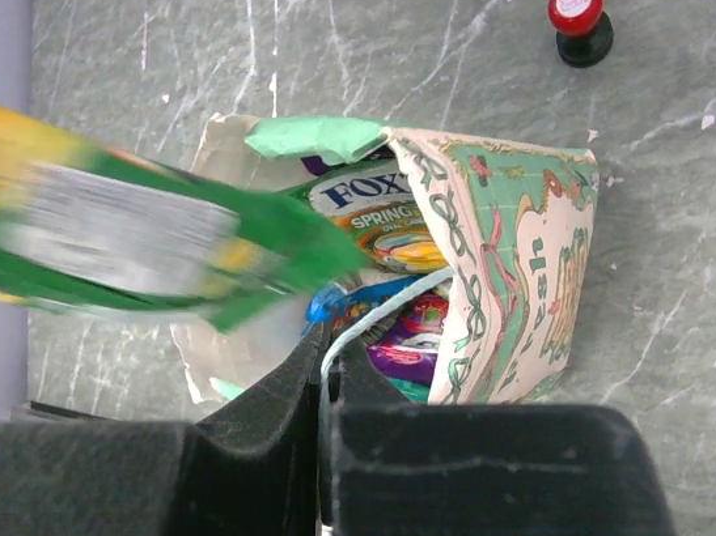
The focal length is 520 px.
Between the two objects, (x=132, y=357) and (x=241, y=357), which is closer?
(x=241, y=357)

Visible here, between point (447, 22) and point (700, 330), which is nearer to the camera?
point (700, 330)

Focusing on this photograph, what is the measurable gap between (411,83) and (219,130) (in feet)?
0.852

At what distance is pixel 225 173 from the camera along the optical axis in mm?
306

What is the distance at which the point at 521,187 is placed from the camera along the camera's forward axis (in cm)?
24.7

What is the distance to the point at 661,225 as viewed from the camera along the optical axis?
390 mm

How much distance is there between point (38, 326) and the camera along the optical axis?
80.2cm

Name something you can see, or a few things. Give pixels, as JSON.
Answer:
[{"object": "white cord handle", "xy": [384, 306]}]

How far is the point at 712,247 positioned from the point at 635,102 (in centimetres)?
12.5

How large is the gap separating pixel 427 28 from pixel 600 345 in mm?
326

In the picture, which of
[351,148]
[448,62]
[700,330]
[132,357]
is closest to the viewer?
[351,148]

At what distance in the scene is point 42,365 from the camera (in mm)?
797

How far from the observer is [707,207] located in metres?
0.376

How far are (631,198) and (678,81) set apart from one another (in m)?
0.092

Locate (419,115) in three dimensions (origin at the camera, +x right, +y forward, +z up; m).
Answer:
(0.058, 0.489, 0.145)

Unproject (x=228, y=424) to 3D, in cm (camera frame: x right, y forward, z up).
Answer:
(-2.0, 7.8, -2.4)

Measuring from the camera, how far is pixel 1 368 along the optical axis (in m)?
0.816

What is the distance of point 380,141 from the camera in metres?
0.224
